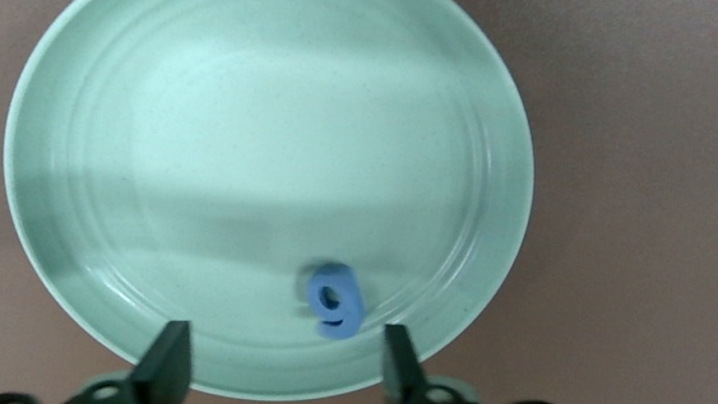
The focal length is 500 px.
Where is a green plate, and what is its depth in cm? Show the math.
Position in the image: (263, 119)
Opposite edges: (25, 66), (511, 262)
Apparent size = sqrt((511 - 25)^2 + (262 - 66)^2) = 524 px
True size: about 19.3 cm
Distance = focal length * true size / apparent size = 500 * 19.3 / 524 = 18.4 cm
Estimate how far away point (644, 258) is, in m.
0.23
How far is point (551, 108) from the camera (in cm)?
20.1
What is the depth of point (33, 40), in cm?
18.6
